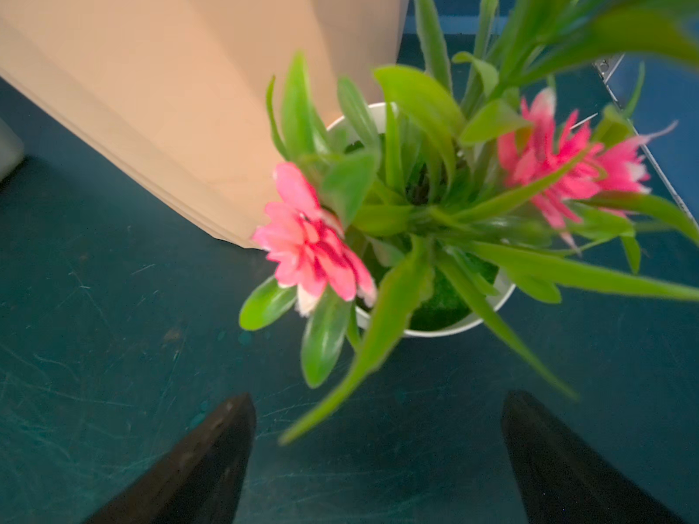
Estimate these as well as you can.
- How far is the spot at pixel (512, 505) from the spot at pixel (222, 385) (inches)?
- Estimated: 6.3 in.
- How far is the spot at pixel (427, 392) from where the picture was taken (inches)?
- Close to 6.5 in.
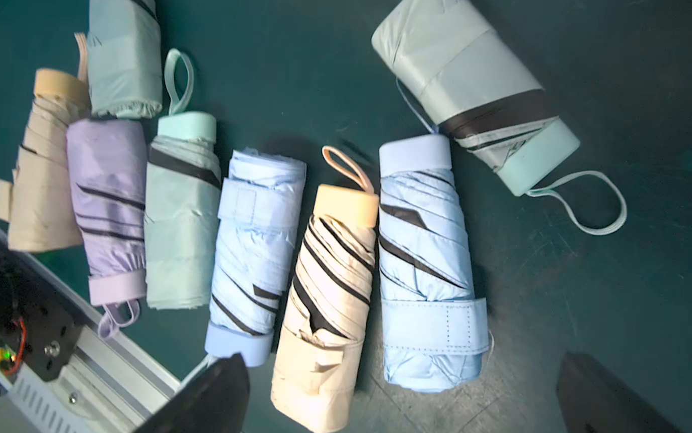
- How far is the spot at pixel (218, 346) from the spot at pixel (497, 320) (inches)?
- Estimated: 8.8 in.
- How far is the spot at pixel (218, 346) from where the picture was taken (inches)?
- Close to 11.9 in.
